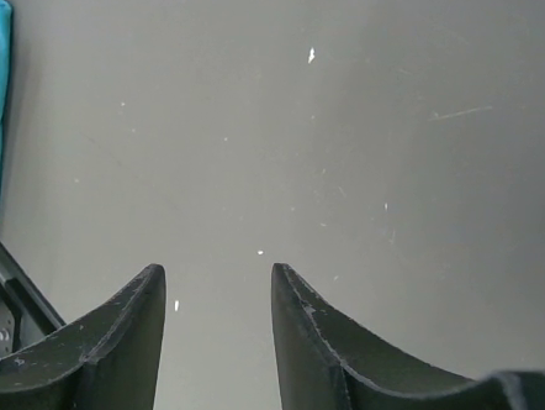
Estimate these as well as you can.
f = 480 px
Input: Has the surface at (354, 116) got more than 520mm of space between it and the camera?
a: No
b: Yes
Output: a
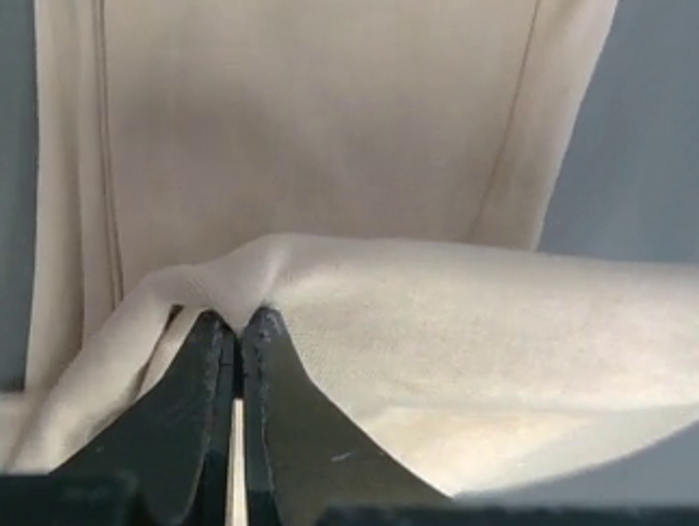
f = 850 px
Input: Has the surface at (676, 237) got more than 1000mm of space between it and the camera?
a: No
b: Yes
Output: a
